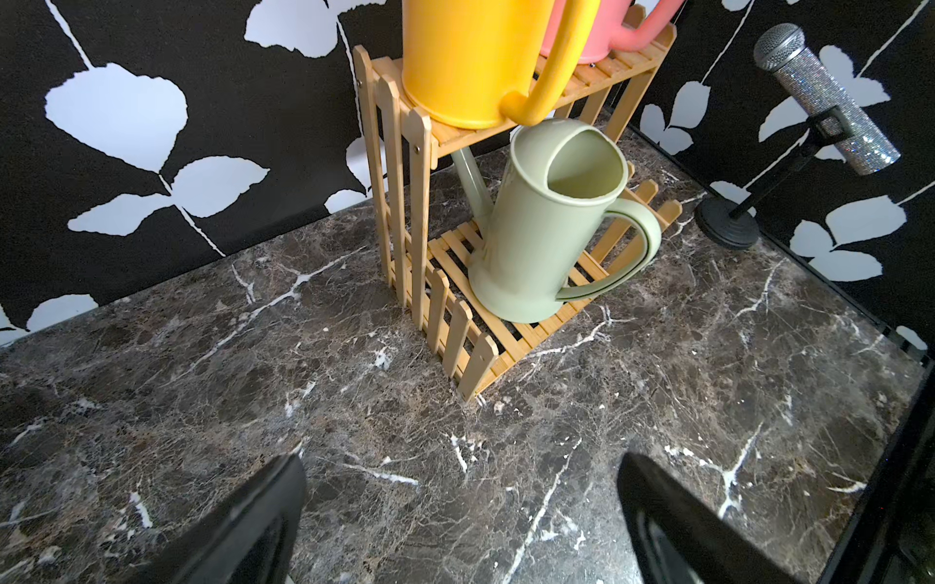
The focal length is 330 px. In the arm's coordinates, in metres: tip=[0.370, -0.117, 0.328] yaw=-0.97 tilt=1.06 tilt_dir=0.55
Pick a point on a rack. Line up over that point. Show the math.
Rack: pixel (478, 354)
Going straight down, the gripper lands at: (432, 502)
Gap right in the picture ≈ 0.033 m
Gap up in the picture ≈ 0.103 m
Picture right, in the arm's axes = (cos(yaw), sin(yaw)) = (cos(-0.97), sin(-0.97)) = (0.565, -0.825)
Picture up, in the arm's axes = (-sin(yaw), cos(yaw)) = (0.825, 0.565)
Move = gap right · picture right + gap up · picture up = 0.033 · (0.565, -0.825) + 0.103 · (0.825, 0.565) = (0.104, 0.031) m
New position = tip + move = (0.370, -0.117) + (0.104, 0.031) = (0.474, -0.086) m
Length of the move = √(0.104² + 0.031²) = 0.109 m
Lined up to begin with (within 0.02 m)? 0.109 ≥ 0.02, so no
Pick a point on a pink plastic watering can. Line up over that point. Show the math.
Pink plastic watering can: pixel (611, 35)
Going straight down, the gripper lands at: (432, 502)
Gap right in the picture ≈ 0.124 m
Gap up in the picture ≈ 0.290 m
Picture right, in the arm's axes = (cos(yaw), sin(yaw)) = (cos(-0.97), sin(-0.97)) = (0.565, -0.825)
Picture up, in the arm's axes = (-sin(yaw), cos(yaw)) = (0.825, 0.565)
Move = gap right · picture right + gap up · picture up = 0.124 · (0.565, -0.825) + 0.290 · (0.825, 0.565) = (0.309, 0.062) m
New position = tip + move = (0.370, -0.117) + (0.309, 0.062) = (0.679, -0.055) m
Length of the move = √(0.309² + 0.062²) = 0.315 m
Lined up to begin with (within 0.02 m)? 0.315 ≥ 0.02, so no
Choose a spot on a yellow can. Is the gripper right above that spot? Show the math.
Yellow can: pixel (472, 43)
Going straight down, the gripper lands at: (432, 502)
Gap right in the picture ≈ 0.005 m
Gap up in the picture ≈ 0.199 m
Picture right, in the arm's axes = (cos(yaw), sin(yaw)) = (cos(-0.97), sin(-0.97)) = (0.565, -0.825)
Picture up, in the arm's axes = (-sin(yaw), cos(yaw)) = (0.825, 0.565)
Move = gap right · picture right + gap up · picture up = 0.005 · (0.565, -0.825) + 0.199 · (0.825, 0.565) = (0.167, 0.108) m
New position = tip + move = (0.370, -0.117) + (0.167, 0.108) = (0.537, -0.009) m
Length of the move = √(0.167² + 0.108²) = 0.199 m
Lined up (within 0.02 m)? 0.199 ≥ 0.02, so no
